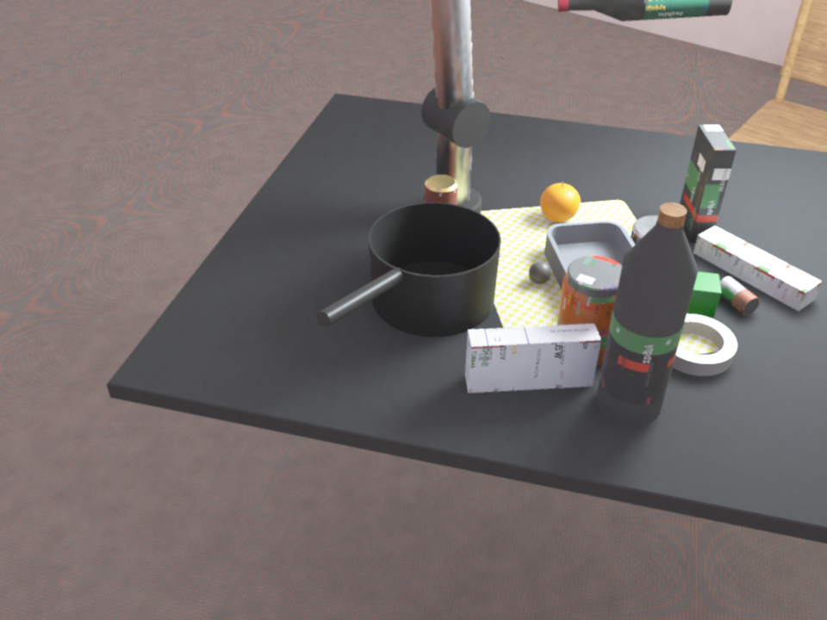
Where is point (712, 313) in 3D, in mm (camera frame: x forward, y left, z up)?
(1304, -462, -6)

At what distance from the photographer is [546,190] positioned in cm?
149.5

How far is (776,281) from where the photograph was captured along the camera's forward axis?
1332 millimetres

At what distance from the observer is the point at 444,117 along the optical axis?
54.31 inches

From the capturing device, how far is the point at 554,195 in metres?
1.477

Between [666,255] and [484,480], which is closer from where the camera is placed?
[666,255]

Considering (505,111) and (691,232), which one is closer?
(691,232)

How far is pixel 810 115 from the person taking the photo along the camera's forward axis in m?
2.709

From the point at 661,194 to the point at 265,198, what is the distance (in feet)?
2.436

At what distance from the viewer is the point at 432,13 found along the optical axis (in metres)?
1.286

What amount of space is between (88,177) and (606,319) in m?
2.668

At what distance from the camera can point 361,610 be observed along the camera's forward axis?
6.043 ft

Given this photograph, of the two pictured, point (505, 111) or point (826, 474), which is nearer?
point (826, 474)

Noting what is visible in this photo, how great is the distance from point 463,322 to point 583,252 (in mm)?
300

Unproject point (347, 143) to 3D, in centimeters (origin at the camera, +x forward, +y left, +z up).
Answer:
(174.5, 13.6, 34.4)

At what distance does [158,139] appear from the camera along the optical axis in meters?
3.530

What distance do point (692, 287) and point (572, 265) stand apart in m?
0.206
